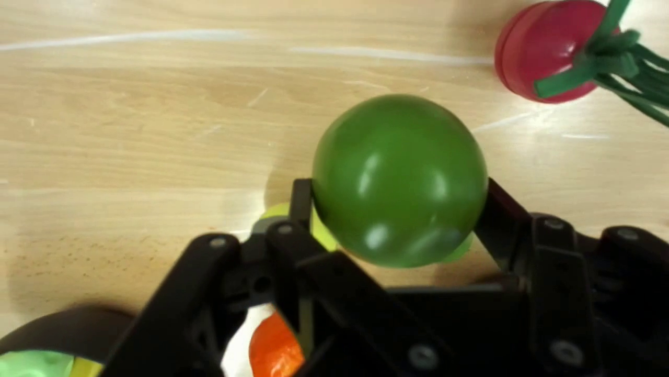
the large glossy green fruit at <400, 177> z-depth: 5.0in
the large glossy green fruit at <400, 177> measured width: 2.5in
